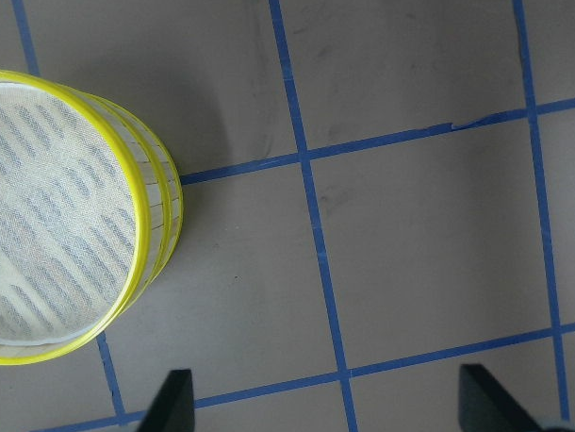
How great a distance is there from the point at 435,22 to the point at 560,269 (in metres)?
0.29

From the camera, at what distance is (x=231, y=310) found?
458 millimetres

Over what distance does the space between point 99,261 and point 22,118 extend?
0.417ft

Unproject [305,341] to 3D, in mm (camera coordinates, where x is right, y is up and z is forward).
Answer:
(20, -134, 464)

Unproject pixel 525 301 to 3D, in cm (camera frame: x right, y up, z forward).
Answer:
(25.5, -9.2, 46.3)

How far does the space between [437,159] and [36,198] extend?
14.47 inches

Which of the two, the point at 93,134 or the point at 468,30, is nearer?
the point at 93,134

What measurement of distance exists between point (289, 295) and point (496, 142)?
263 mm

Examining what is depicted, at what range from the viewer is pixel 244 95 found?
0.43 meters

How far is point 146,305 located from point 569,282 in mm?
450

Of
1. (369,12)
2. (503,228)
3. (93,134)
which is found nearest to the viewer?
(93,134)

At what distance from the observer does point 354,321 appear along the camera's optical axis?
462mm

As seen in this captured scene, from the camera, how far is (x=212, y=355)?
464 millimetres

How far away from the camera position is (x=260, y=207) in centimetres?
44.3

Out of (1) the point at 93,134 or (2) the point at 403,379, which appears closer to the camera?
(1) the point at 93,134

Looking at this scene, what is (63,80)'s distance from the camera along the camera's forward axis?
1.384ft

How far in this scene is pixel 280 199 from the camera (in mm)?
442

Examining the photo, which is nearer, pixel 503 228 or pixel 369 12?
pixel 369 12

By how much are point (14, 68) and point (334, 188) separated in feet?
1.09

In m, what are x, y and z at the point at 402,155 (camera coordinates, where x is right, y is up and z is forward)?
(0.117, 0.062, 0.439)

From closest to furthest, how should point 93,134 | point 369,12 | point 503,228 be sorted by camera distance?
point 93,134 < point 369,12 < point 503,228

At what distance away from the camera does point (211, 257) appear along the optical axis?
1.475 feet

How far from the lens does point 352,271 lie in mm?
455
